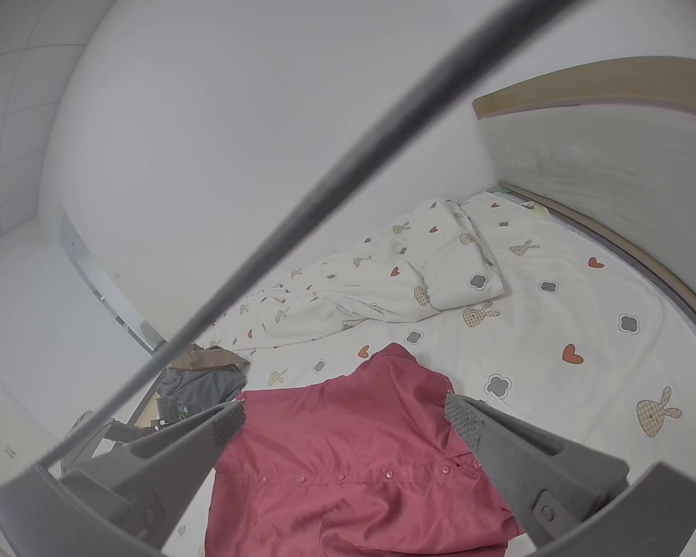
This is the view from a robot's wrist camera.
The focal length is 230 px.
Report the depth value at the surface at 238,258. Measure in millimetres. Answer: 1269
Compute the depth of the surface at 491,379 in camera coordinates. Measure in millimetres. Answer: 337
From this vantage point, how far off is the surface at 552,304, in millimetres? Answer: 371
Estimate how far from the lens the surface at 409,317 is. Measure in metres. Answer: 0.564
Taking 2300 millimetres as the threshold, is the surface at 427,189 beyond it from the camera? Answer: no
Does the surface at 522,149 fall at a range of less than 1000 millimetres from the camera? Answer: yes
